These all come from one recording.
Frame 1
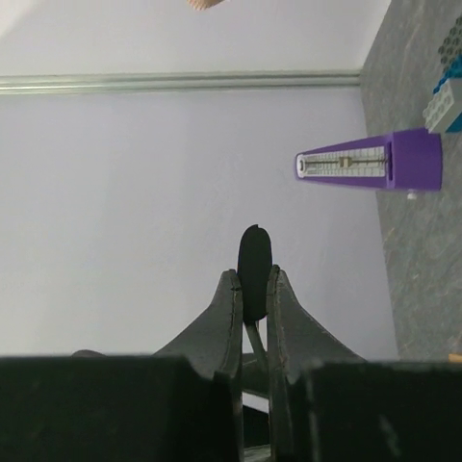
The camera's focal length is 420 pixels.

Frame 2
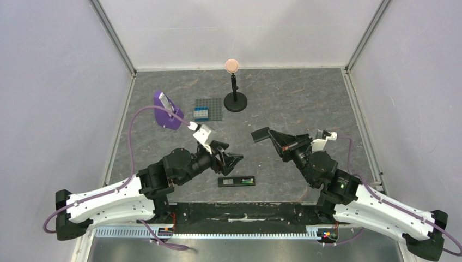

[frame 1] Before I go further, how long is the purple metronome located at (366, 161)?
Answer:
around 204 mm
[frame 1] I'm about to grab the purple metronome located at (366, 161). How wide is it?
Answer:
Roughly 71 mm.
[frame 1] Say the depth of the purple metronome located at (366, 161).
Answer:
Estimated at 595 mm.
